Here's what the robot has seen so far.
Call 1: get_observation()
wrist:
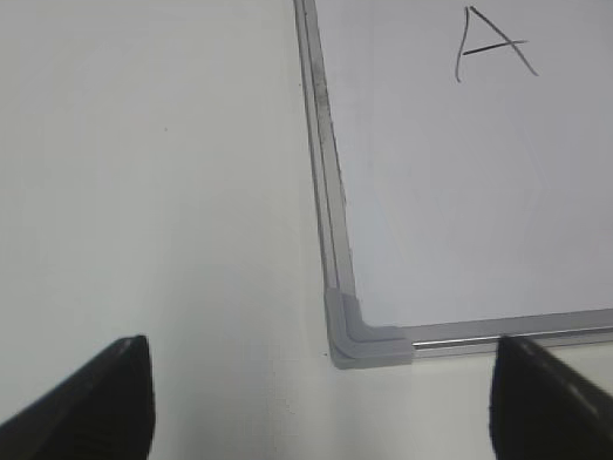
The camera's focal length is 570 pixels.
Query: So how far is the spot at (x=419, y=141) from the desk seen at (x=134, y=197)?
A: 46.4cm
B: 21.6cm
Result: B
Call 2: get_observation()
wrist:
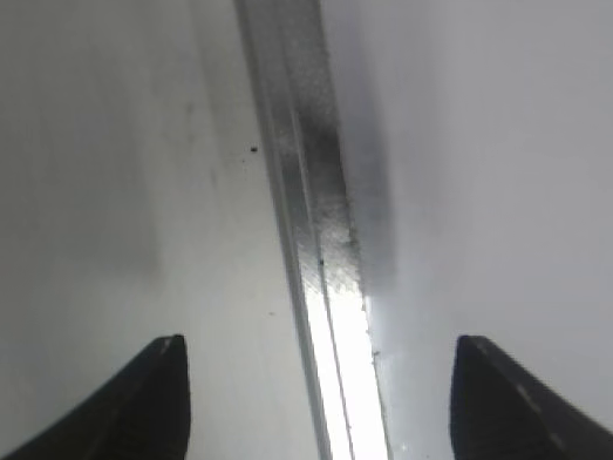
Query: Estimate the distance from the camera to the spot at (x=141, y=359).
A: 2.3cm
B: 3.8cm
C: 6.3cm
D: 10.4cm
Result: D
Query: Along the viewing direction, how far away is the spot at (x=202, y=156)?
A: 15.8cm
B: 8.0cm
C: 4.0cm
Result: A
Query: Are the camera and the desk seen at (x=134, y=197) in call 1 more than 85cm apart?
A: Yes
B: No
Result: B
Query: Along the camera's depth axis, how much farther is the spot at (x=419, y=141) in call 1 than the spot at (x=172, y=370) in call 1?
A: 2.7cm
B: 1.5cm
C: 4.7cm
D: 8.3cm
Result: D
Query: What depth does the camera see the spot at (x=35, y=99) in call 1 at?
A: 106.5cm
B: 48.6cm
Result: B
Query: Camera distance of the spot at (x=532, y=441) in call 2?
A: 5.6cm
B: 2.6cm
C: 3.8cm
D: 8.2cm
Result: D
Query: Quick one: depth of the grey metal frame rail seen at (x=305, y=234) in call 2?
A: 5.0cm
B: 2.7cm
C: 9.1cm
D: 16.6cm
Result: D
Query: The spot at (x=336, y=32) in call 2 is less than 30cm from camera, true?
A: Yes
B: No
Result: A
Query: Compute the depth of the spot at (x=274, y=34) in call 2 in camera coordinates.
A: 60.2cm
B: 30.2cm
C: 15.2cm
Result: C
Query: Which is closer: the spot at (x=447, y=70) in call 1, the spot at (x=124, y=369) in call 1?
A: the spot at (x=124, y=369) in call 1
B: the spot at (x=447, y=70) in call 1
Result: A
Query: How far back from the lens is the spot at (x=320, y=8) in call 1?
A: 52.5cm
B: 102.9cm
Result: A
